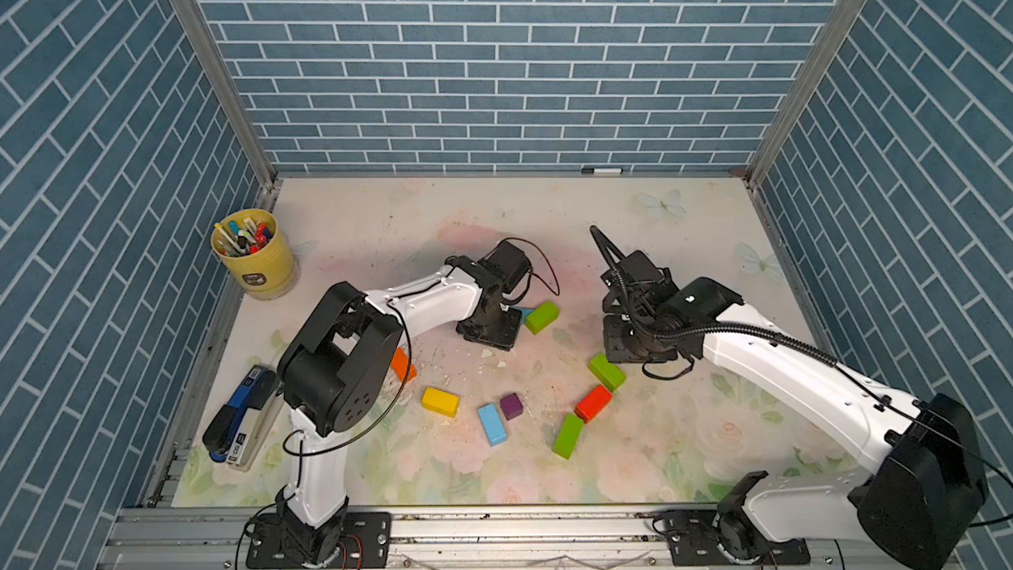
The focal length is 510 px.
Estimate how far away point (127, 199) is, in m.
0.793
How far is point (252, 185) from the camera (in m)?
1.223
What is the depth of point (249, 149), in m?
1.191
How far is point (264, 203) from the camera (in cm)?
124.0
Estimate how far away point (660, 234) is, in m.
1.143
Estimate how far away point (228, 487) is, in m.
0.803
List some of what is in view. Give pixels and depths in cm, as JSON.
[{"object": "yellow block", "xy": [445, 403], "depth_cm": 87.1}, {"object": "red block", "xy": [588, 409], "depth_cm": 85.7}, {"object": "blue black stapler", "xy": [235, 434], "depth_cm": 81.3}, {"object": "purple cube block", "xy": [512, 407], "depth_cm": 86.3}, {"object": "yellow pen cup", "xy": [248, 241], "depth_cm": 97.7}]
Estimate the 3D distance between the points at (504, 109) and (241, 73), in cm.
55.2
